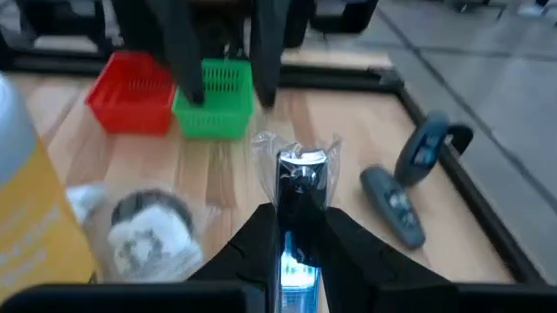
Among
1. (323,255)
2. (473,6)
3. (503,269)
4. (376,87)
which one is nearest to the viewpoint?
(323,255)

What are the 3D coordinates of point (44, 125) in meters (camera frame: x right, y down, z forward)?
(-0.347, -0.046, 0.466)

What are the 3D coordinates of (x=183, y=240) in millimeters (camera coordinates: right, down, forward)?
(-99, 88, 334)

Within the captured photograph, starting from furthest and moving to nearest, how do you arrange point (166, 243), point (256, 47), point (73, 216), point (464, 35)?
1. point (464, 35)
2. point (166, 243)
3. point (73, 216)
4. point (256, 47)

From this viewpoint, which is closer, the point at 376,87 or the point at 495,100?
the point at 376,87

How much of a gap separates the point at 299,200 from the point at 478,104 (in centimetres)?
287.2

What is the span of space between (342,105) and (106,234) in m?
0.445

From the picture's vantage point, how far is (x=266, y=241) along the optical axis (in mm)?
76

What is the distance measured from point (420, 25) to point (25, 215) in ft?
13.644

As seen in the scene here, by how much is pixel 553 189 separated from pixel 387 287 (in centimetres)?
240.5

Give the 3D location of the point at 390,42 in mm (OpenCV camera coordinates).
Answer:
(1084, -1107, 3200)

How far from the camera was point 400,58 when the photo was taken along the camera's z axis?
116.28 inches

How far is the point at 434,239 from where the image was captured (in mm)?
409

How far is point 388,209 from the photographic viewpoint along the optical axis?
0.396 m

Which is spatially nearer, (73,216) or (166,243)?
(73,216)

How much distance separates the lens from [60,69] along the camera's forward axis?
1.829 feet

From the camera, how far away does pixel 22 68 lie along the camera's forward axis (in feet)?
1.800

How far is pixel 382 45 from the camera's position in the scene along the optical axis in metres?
3.116

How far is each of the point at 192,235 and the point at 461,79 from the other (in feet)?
9.923

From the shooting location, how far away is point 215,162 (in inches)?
18.04

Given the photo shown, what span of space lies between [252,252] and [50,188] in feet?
0.635

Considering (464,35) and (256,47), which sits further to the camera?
(464,35)

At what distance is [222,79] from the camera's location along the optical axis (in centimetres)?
57.1
